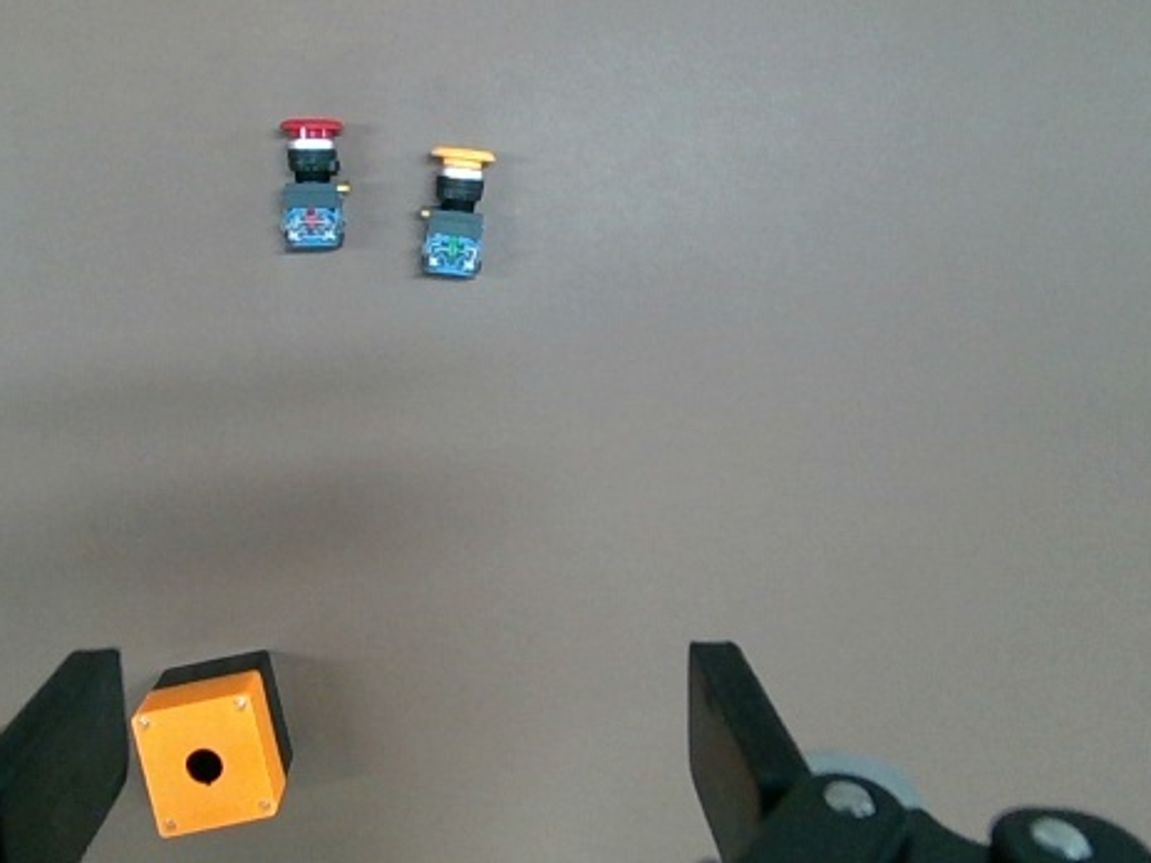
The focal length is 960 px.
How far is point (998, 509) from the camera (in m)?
0.625
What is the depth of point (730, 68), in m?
0.600
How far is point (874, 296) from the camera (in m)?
0.612
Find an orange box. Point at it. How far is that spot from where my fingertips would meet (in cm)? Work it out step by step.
Where the fingertips would meet: at (406, 663), depth ~ 16.4 cm
Orange box: at (207, 730), depth ~ 56.5 cm
Ahead = object depth - fingertip depth = 56.5 - 16.4 = 40.1 cm
Right of the fingertips ~ -14.5 cm
Down from the fingertips ~ 18.7 cm
Distance = sqrt(ahead**2 + right**2 + down**2) = sqrt(40.1**2 + (-14.5)**2 + 18.7**2) = 46.6 cm
